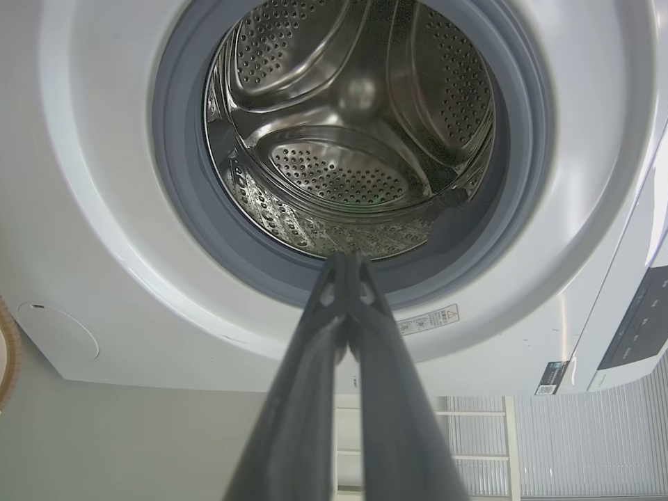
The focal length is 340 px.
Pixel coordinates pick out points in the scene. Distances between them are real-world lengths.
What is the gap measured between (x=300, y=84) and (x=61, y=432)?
692 millimetres

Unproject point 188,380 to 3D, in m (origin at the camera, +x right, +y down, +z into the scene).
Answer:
(-0.199, 0.177, 0.482)

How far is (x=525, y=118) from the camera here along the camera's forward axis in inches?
10.18

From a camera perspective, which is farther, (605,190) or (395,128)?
(395,128)

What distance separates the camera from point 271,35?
23.23 inches

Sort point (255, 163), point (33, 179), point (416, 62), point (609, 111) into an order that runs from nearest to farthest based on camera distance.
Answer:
1. point (609, 111)
2. point (33, 179)
3. point (416, 62)
4. point (255, 163)

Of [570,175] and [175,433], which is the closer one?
[570,175]

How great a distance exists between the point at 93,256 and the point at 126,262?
0.034 m

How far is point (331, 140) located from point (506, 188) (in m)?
0.443

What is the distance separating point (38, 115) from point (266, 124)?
1.384 feet

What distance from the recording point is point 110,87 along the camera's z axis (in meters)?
0.289

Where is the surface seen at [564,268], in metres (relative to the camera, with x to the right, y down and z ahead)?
(0.223, 0.018, 0.319)

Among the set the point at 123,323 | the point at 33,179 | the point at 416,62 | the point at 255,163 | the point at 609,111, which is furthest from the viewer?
the point at 255,163

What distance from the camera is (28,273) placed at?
0.398 m

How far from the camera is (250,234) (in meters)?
0.413

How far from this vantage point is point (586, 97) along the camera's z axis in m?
0.245

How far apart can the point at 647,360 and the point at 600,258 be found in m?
0.199

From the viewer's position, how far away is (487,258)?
335mm

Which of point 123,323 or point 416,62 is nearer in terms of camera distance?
point 123,323

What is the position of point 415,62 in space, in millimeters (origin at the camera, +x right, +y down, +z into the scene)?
(137, -321, 568)

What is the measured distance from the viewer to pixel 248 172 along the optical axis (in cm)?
68.7

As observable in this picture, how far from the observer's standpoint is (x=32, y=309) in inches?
17.15

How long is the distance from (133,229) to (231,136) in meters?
0.342
